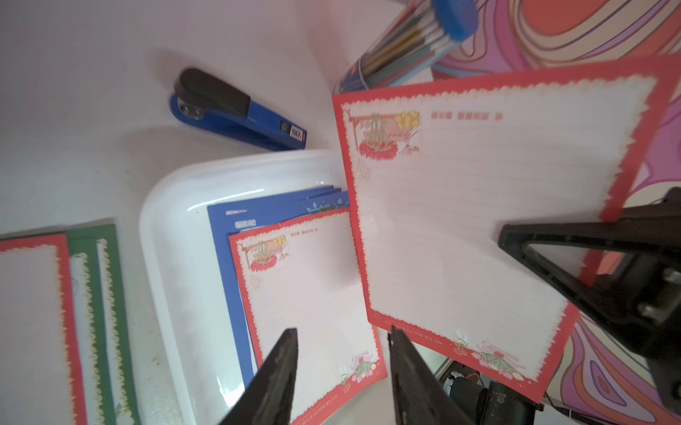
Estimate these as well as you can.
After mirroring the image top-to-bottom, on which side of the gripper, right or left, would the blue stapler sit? left
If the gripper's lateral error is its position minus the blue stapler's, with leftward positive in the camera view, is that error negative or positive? negative
